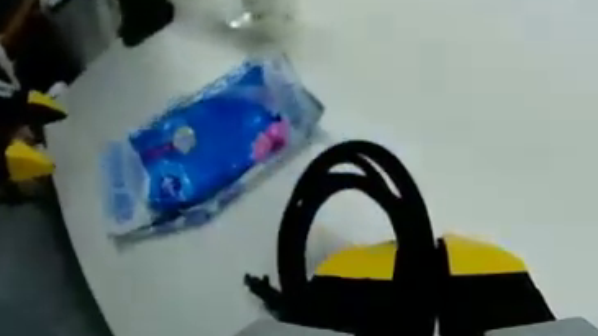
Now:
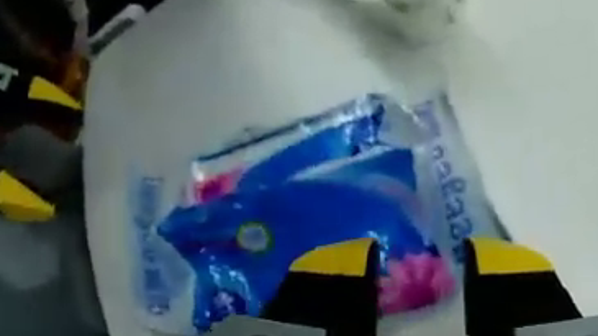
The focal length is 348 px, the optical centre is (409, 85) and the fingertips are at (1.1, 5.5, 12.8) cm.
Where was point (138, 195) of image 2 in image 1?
[108, 151]
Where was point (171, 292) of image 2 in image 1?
[134, 203]
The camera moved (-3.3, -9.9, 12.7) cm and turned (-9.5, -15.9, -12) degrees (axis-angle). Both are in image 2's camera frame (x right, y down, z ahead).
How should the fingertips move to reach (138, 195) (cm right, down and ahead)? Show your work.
In image 1: (108, 151)
Lens distortion: too large to triangulate
Estimated depth ≈ 15.9 cm
Right of the camera ≈ -16.8 cm
Down from the camera ≈ 6.9 cm
Offset = (right, down, depth) − fingertips = (-16.8, 6.9, 15.9) − (1.1, 5.5, 12.8) = (-17.9, 1.4, 3.1) cm
Between the fingers? no
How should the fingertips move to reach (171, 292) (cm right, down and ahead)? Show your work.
In image 1: (134, 203)
Lens distortion: too large to triangulate
Estimated depth ≈ 13.3 cm
Right of the camera ≈ -13.2 cm
Down from the camera ≈ 11.5 cm
Offset = (right, down, depth) − fingertips = (-13.2, 11.5, 13.3) − (1.1, 5.5, 12.8) = (-14.3, 6.0, 0.5) cm
Between the fingers? no
